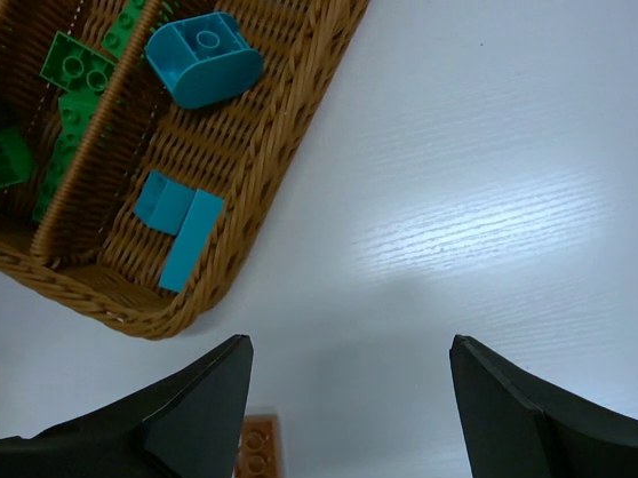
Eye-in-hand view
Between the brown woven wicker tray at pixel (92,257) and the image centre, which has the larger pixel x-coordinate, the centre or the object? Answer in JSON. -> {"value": "the centre"}
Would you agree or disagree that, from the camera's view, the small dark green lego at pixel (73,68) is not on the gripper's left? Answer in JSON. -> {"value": "disagree"}
